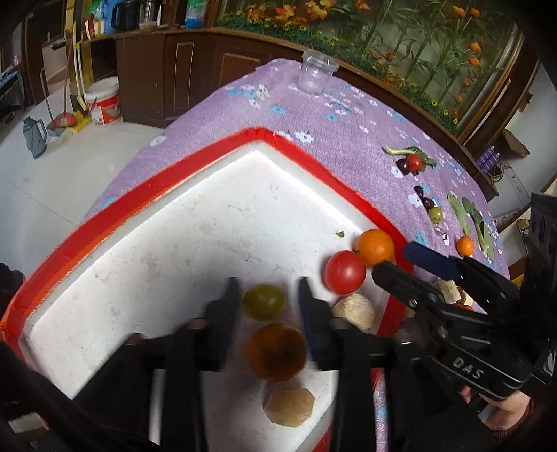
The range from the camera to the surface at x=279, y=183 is 202 millimetres.
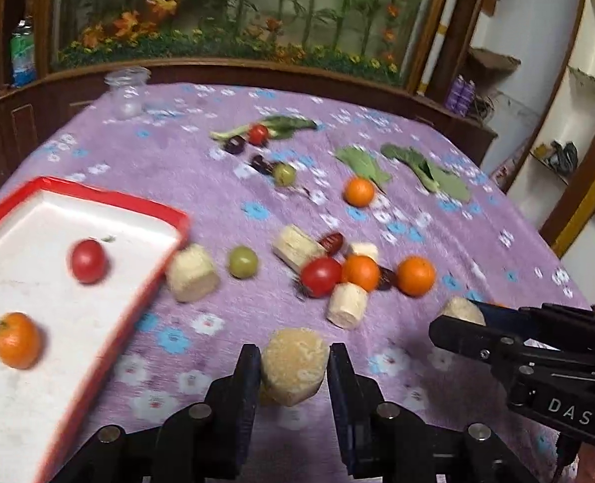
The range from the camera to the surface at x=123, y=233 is 238 millimetres.
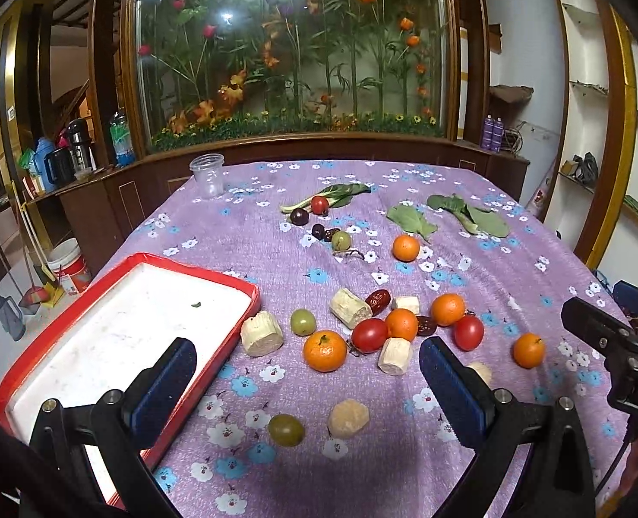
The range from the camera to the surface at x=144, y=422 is 54 millimetres.
